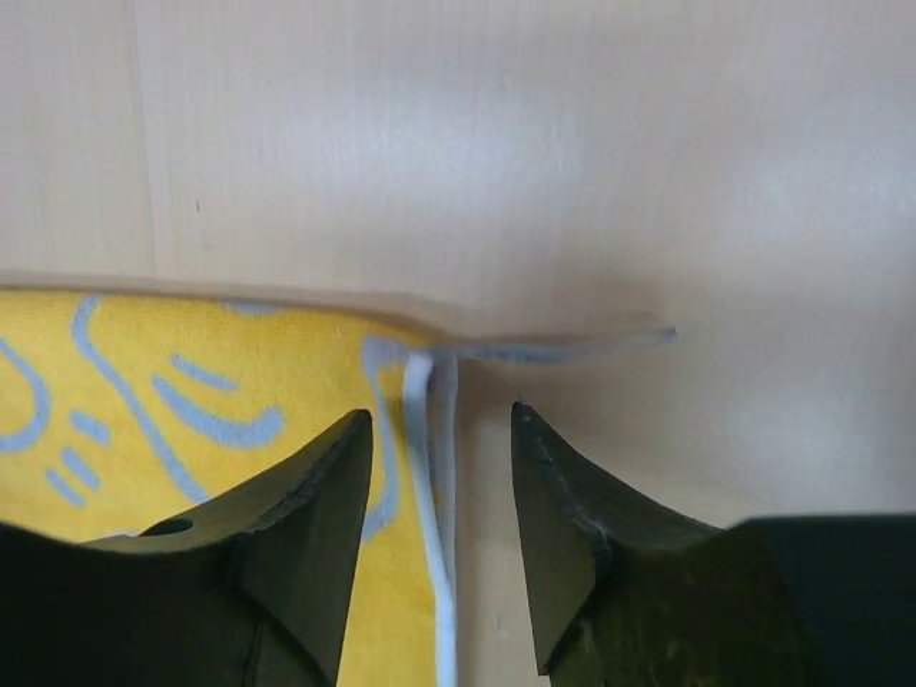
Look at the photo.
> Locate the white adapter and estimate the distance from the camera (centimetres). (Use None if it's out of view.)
None
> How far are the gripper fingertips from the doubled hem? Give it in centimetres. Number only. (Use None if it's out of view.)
1.5
